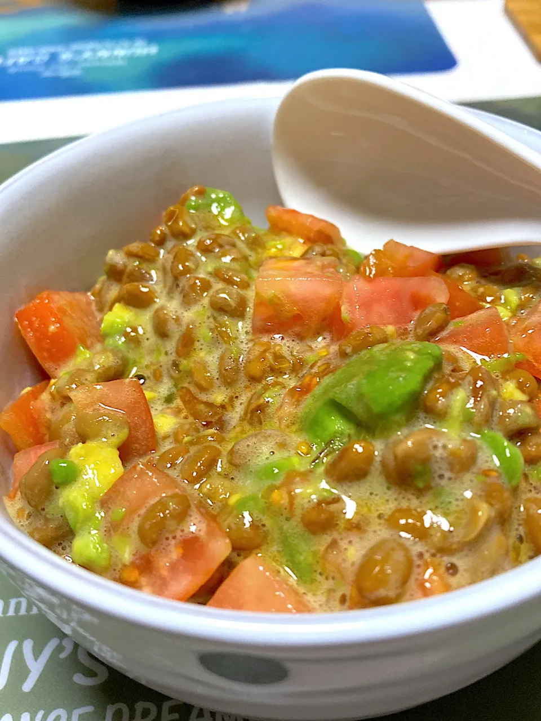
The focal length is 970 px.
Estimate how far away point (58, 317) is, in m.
0.226
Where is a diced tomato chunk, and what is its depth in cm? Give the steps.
Location: (182, 545)
Edges: (127, 471), (200, 586)
Size in pixels = √((200 - 127)² + (586 - 471)²) = 136 px
Actual size ≈ 2.4 cm
Distance from the camera = focal length × actual size / size in pixels = 970 × 2.4 / 136 = 17.1 cm
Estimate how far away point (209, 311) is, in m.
0.226
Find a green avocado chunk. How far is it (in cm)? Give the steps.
Location: (370, 391)
Edges: (304, 430), (440, 350)
Size in pixels = √((440 - 304)² + (430 - 350)²) = 158 px
Actual size ≈ 3.0 cm
Distance from the camera = focal length × actual size / size in pixels = 970 × 3.0 / 158 = 18.4 cm
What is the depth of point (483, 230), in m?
0.238
